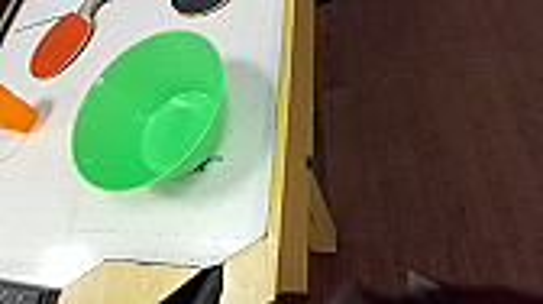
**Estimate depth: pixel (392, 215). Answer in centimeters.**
Somewhere near 96.0 cm.

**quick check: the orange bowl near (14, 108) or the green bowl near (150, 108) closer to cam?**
The green bowl is closest.

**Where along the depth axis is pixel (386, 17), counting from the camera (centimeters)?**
It's roughly 128.6 cm from the lens.

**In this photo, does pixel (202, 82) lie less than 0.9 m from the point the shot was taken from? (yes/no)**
yes

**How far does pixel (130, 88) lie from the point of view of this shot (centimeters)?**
About 39.8 cm.

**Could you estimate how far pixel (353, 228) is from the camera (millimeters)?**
I'd estimate 980 mm.

